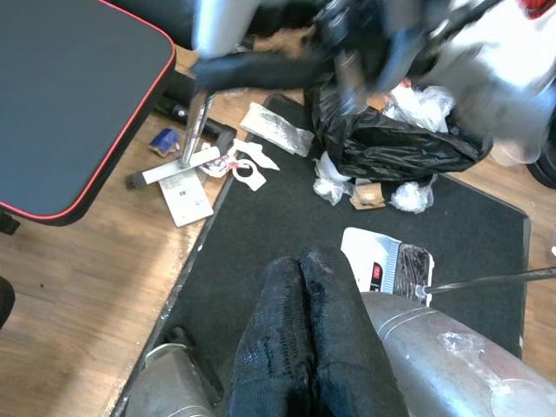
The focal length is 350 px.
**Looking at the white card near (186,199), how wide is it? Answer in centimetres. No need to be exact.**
9 cm

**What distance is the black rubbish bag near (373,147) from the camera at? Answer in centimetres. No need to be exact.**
90 cm

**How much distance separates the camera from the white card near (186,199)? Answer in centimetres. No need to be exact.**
85 cm

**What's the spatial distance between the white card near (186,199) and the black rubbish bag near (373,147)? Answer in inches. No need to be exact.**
19 in

